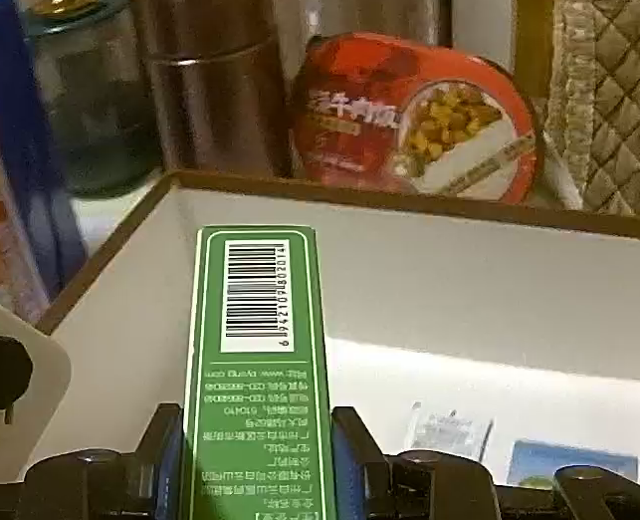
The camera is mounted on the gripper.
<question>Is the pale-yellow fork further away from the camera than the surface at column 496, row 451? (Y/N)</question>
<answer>I'd need a view that shows the pale-yellow fork, and this one doesn't.</answer>
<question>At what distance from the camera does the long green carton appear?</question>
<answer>around 131 mm</answer>
